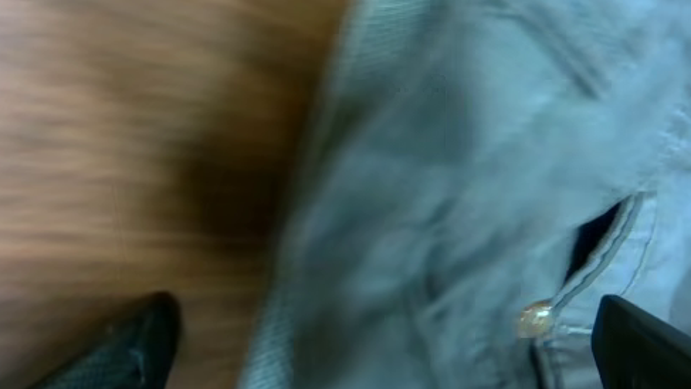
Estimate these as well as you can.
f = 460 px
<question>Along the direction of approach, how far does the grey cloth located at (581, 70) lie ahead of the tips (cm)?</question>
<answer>7.5</answer>
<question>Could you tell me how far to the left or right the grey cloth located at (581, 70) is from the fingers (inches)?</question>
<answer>2.5 to the right</answer>
